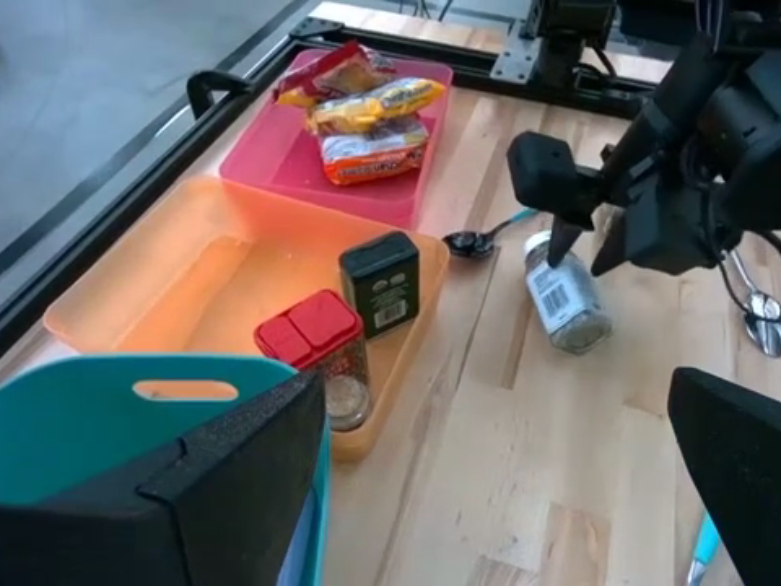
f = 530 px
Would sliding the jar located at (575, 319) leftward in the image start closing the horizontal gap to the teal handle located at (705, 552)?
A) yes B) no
B
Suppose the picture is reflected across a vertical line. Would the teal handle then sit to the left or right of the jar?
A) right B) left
B
